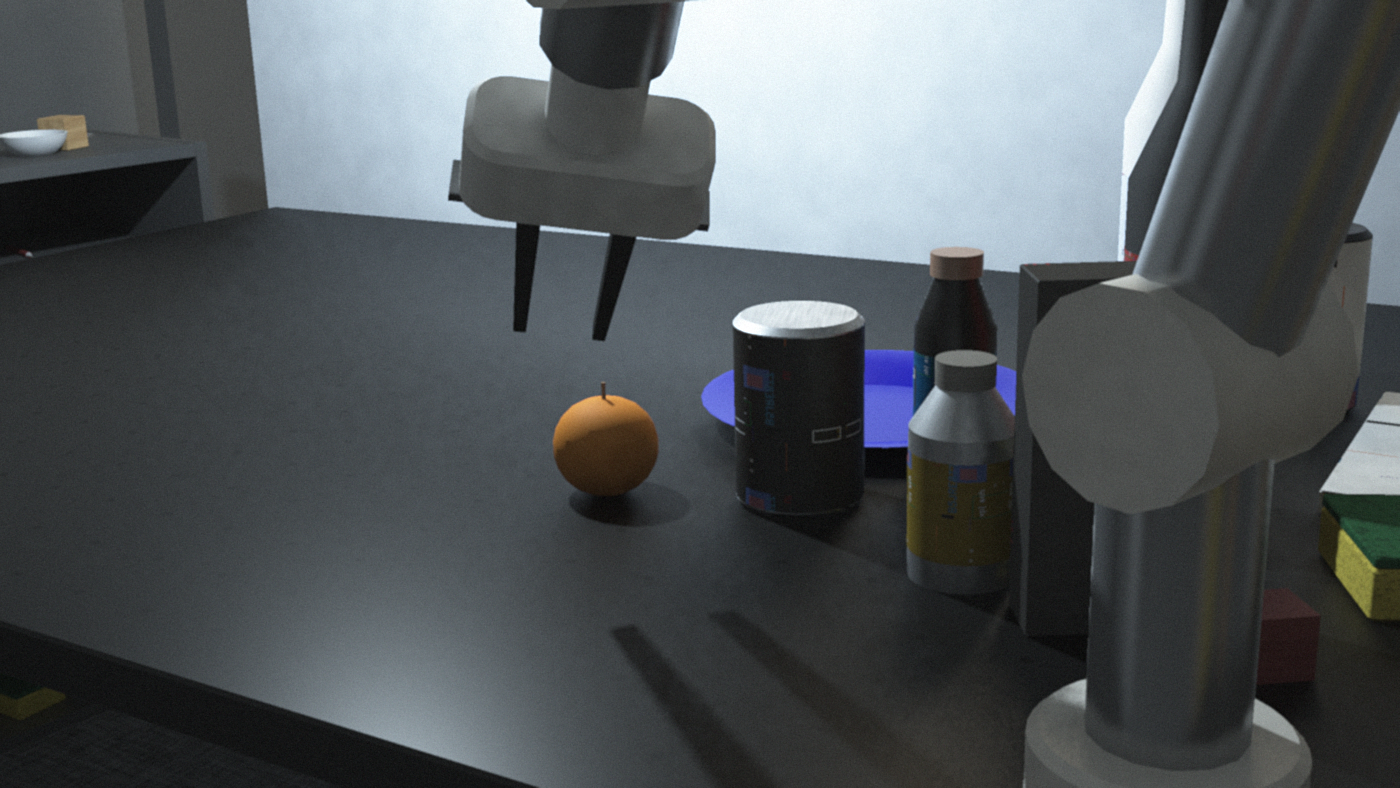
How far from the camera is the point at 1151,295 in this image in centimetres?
48.2

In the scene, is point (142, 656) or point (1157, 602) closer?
point (1157, 602)

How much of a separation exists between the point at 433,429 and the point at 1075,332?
62.3 cm

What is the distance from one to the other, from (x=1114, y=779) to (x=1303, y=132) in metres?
0.22

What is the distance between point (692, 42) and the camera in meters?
1.60

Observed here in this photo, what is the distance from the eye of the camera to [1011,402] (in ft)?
3.39

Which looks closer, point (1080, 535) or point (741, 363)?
point (1080, 535)

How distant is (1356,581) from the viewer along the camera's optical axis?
742 millimetres

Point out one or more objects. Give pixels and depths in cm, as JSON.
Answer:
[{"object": "can", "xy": [799, 408], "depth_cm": 84.9}]

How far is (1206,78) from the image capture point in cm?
47.3

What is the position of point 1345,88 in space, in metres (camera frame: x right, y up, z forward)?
(0.184, 0.087, 0.444)

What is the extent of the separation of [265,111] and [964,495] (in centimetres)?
142.0

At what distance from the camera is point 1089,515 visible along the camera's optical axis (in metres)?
0.70

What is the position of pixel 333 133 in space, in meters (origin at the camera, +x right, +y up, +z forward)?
(-0.445, 0.316, 1.890)

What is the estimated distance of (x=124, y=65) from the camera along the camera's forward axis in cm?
413.1

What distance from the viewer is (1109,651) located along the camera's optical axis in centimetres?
53.8

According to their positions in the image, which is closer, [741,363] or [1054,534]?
[1054,534]

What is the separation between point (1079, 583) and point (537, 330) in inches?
27.12
